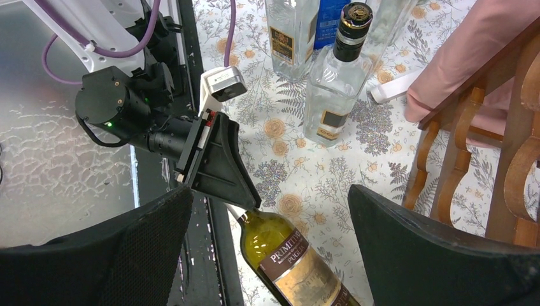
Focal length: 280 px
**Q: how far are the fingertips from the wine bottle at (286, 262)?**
184 mm.

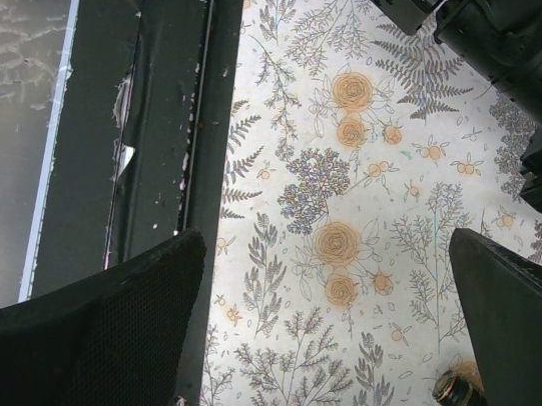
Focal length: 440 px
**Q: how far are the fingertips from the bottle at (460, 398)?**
267 mm.

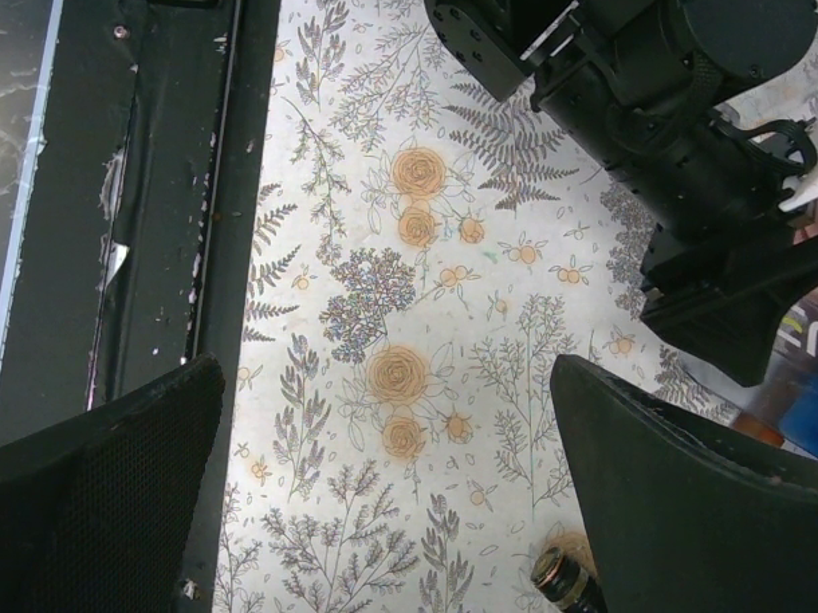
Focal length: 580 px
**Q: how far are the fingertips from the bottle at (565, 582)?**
270 mm.

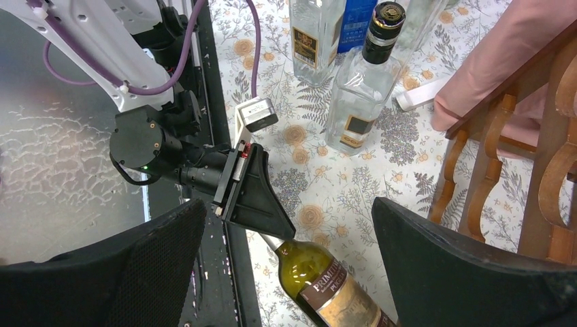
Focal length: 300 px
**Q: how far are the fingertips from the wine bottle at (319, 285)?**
216 mm.

